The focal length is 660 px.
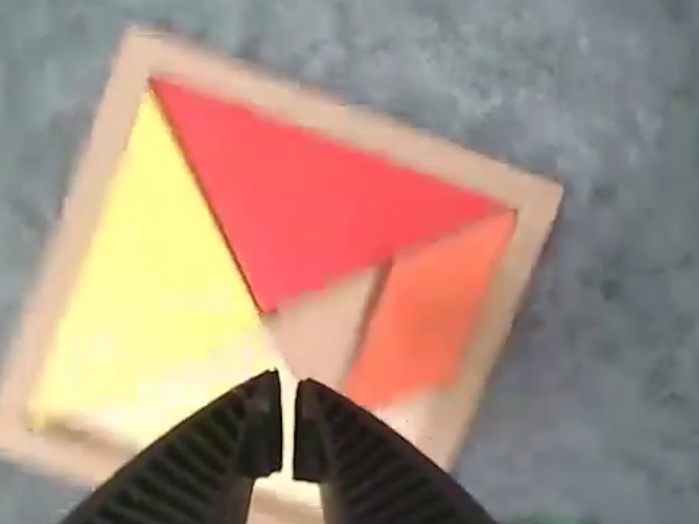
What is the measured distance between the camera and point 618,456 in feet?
0.622

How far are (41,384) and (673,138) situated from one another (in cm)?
18.3

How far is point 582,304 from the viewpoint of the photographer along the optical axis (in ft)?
0.613

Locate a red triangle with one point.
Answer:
(308, 203)

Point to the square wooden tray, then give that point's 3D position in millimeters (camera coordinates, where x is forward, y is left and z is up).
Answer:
(521, 200), at (178, -45, 16)

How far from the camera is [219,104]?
171 mm

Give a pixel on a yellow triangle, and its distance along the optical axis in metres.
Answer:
[149,303], 0.173 metres

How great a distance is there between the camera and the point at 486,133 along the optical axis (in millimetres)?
183

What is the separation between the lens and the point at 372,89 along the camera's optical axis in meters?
0.182

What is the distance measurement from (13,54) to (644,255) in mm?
182

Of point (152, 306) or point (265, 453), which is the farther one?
point (152, 306)

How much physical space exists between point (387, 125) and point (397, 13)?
1.27 inches

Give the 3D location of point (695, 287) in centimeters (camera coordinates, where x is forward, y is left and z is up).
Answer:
(18.8, -9.5, -0.7)

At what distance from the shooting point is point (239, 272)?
0.172 metres

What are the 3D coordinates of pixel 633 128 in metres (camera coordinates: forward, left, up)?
(0.184, -0.077, 0.036)

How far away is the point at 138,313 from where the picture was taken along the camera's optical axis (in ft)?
0.570

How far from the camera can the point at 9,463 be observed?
0.182 metres

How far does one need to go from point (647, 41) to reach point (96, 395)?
17.8 cm

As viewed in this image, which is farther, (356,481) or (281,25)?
(281,25)
